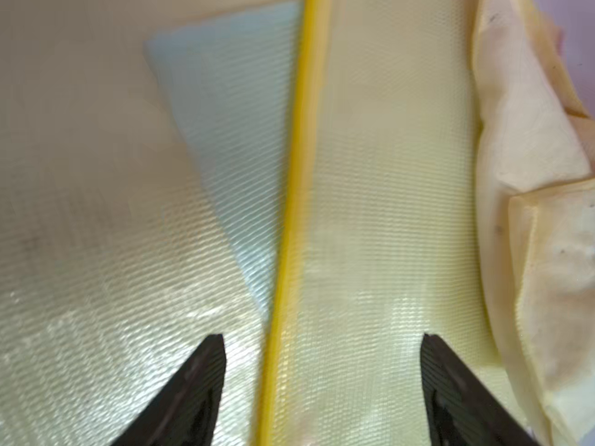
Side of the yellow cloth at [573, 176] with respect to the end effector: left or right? right
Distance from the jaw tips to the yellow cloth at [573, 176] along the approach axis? 0.107 meters
